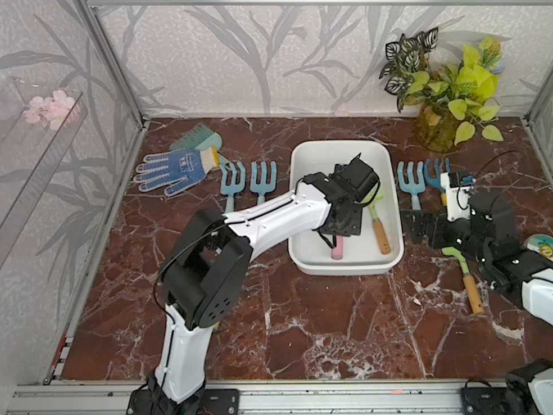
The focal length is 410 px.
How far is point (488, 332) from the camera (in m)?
0.845
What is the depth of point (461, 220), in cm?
75.8
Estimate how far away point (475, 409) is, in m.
0.746
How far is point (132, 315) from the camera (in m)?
0.867
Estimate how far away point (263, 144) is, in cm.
116.7
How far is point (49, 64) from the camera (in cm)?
88.0
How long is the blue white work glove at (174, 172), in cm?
21.1
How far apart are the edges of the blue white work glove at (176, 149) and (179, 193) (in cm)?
12.4
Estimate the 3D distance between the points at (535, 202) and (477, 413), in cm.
53.1
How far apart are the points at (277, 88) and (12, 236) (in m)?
0.742
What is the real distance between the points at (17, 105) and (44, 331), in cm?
46.8
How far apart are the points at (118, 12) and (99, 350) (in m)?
0.756
